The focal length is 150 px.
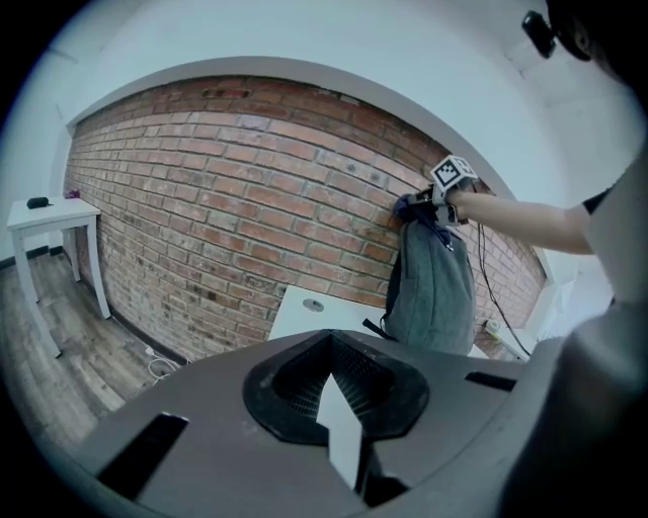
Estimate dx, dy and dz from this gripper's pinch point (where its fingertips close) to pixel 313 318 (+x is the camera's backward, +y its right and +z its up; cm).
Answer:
(-27.4, -4.0, -10.9)

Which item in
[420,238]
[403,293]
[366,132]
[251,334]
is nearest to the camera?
[403,293]

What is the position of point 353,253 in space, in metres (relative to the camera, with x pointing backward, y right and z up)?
(-0.509, 0.096, 0.011)

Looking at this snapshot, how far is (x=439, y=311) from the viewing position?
0.281 m

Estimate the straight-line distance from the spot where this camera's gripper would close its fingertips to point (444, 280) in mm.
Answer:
353

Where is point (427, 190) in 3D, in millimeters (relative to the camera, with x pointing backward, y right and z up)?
(-332, 264, 171)

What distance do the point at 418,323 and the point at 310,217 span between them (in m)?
0.412

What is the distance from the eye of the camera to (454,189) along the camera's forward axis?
0.918ft

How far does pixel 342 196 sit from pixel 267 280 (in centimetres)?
37.9

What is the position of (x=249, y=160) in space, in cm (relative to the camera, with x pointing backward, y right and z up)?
(-41.1, -24.4, 31.1)

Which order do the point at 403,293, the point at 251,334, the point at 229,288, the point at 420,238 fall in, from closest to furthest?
1. the point at 403,293
2. the point at 420,238
3. the point at 229,288
4. the point at 251,334

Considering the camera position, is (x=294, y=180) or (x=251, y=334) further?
(x=251, y=334)

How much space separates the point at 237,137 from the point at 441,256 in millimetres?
732

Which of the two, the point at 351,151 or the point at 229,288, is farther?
the point at 229,288

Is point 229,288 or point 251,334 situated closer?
point 229,288

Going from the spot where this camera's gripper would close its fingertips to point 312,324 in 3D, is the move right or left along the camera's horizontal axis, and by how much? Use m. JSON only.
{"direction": "left", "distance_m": 0.041}

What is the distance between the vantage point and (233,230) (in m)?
0.458

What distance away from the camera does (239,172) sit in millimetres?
417

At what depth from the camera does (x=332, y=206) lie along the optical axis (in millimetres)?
468

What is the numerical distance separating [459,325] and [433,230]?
272 millimetres

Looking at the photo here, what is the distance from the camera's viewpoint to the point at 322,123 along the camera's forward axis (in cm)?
40.0

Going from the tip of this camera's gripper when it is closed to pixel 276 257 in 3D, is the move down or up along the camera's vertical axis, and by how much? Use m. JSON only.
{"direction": "up", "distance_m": 0.051}

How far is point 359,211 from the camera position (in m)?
0.477

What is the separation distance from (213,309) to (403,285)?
692mm

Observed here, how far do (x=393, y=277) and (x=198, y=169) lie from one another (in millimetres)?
780

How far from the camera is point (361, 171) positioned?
0.447m

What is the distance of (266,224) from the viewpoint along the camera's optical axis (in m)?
0.463
